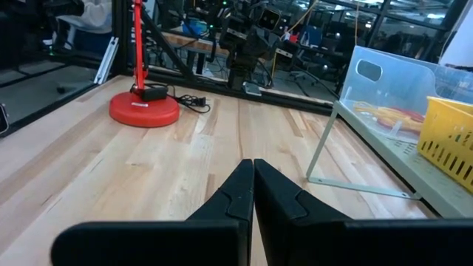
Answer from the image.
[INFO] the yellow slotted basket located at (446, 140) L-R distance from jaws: 195 millimetres right
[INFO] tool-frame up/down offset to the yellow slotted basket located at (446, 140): 35 millimetres down
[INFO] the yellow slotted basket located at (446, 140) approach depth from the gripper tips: 120 millimetres
